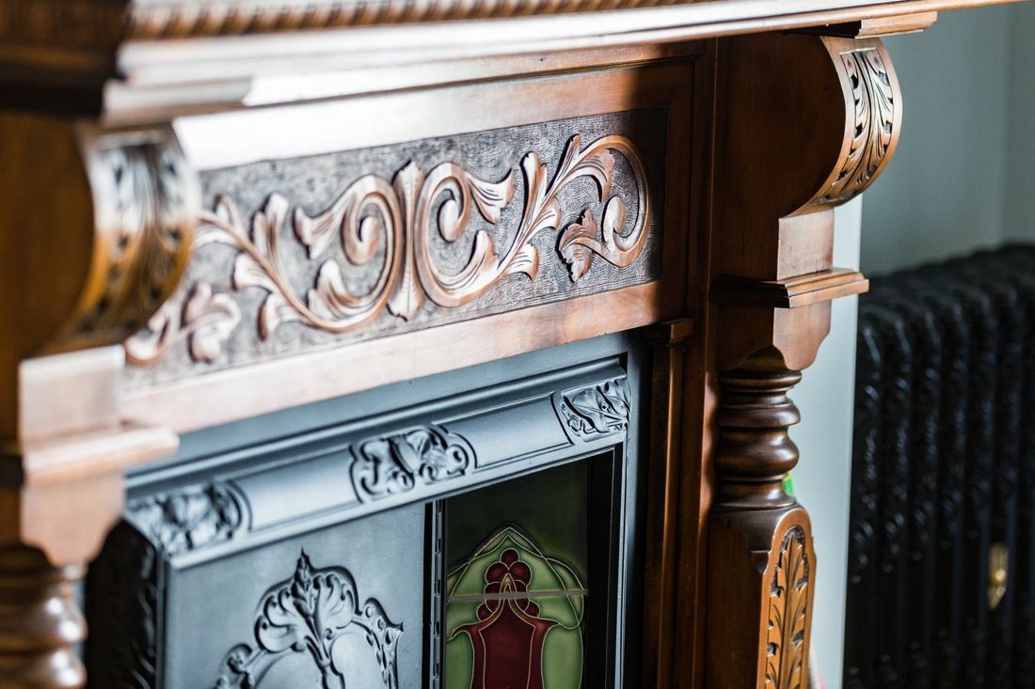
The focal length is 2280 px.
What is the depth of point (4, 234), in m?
2.30
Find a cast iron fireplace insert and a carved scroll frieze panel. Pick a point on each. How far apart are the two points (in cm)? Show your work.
Cast iron fireplace insert: pixel (394, 538), depth ≈ 296.4 cm
Carved scroll frieze panel: pixel (412, 239), depth ≈ 276.7 cm
Offset across the image ≈ 38.6 cm
Depth offset = 296.4 − 276.7 = 19.7 cm
Straight-line distance = √(offset across the image² + depth offset²) = √(38.6² + 19.7²) = 43.3 cm
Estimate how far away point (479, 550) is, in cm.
324.2
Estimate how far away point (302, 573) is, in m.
2.84
